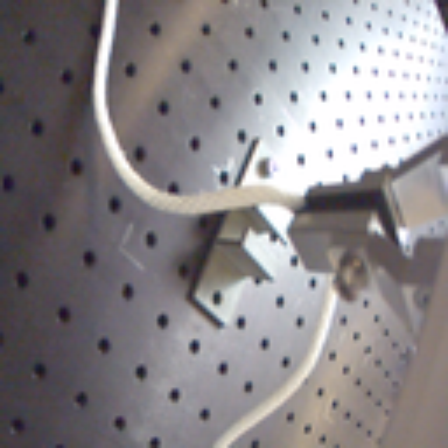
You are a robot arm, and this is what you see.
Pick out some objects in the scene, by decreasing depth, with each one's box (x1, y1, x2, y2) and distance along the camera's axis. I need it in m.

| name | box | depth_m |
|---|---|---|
| metal bracket | [192, 140, 294, 326] | 0.195 |
| white cable | [94, 0, 301, 214] | 0.141 |

